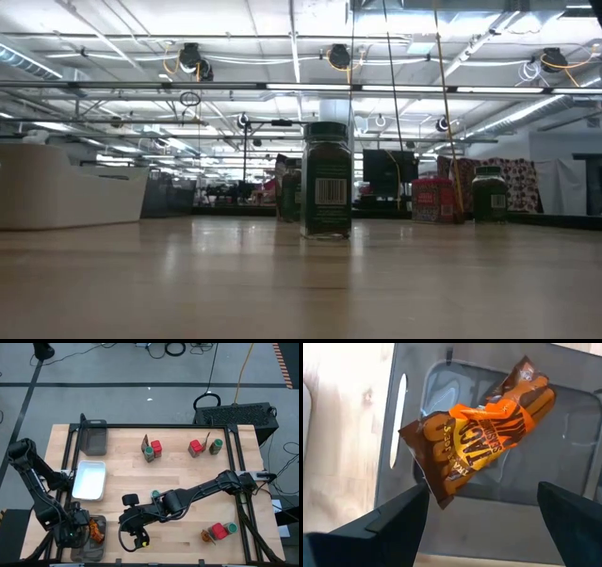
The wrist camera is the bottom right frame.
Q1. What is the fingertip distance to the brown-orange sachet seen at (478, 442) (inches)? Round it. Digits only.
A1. 2

